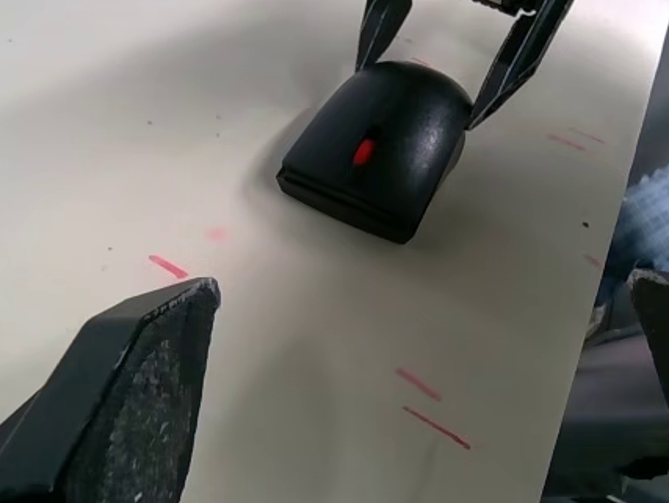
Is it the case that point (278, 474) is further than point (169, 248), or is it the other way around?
point (169, 248)

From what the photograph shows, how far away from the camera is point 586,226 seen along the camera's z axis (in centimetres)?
26.9

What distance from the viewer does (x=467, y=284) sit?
0.737 ft

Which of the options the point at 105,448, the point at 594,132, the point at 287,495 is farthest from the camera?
the point at 594,132

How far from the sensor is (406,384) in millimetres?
185

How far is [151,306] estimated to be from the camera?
0.271ft

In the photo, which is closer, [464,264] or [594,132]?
[464,264]

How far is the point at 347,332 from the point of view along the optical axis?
0.642 feet

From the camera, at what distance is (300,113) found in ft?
0.947

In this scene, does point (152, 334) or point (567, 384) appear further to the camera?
point (567, 384)

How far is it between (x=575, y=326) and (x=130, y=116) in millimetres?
195

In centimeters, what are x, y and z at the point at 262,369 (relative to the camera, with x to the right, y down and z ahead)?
(-2.0, 3.4, 18.0)

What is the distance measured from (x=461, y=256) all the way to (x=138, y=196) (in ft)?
0.398

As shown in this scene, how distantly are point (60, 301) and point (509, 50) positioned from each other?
0.196 metres

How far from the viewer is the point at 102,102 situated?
0.263 metres

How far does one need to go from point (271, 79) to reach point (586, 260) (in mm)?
172

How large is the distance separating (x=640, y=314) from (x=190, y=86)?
0.236 metres

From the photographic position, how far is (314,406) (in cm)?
17.4

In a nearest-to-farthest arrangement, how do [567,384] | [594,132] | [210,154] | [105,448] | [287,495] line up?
[105,448]
[287,495]
[567,384]
[210,154]
[594,132]

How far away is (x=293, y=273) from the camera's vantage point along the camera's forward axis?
211 mm

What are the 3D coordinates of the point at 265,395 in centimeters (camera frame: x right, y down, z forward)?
(-1.9, 4.0, 17.3)

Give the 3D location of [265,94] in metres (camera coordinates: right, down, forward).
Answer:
(-0.032, -0.075, 0.295)

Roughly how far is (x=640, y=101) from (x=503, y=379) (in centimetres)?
28.2
